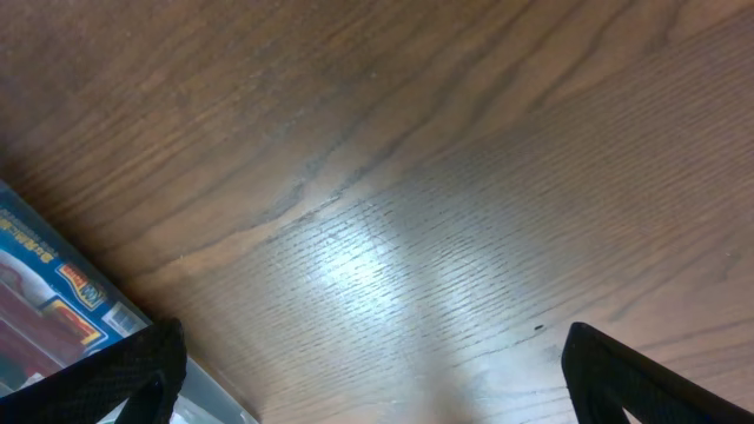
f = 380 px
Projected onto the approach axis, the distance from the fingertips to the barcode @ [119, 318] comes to 13cm.
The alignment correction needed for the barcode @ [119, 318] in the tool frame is 18cm to the left and 11cm down.
